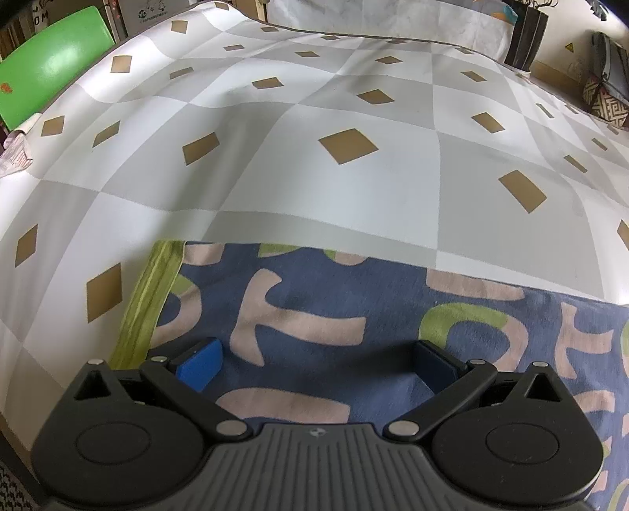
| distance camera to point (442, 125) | 32cm |
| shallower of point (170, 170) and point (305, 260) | point (305, 260) |
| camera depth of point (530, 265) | 18cm |
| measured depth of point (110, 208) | 24cm |
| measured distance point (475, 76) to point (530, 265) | 47cm |
